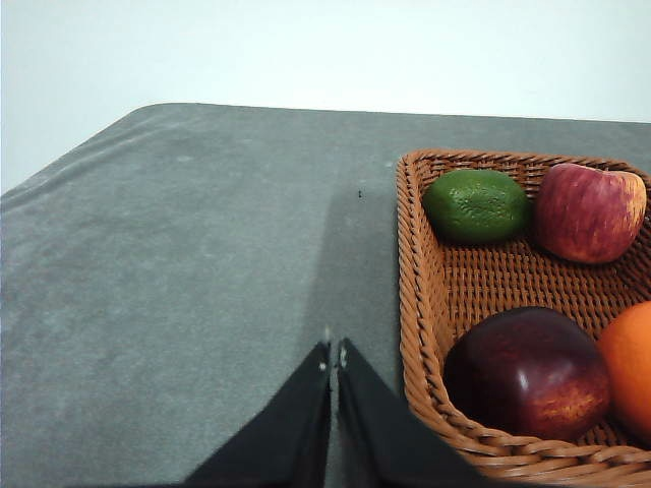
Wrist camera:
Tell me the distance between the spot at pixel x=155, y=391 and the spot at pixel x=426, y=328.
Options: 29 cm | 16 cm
16 cm
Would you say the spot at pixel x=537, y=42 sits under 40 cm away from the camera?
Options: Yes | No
No
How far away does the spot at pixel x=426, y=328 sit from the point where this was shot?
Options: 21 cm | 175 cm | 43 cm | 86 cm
21 cm
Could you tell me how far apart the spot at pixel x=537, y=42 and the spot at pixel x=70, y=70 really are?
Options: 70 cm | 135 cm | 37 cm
70 cm
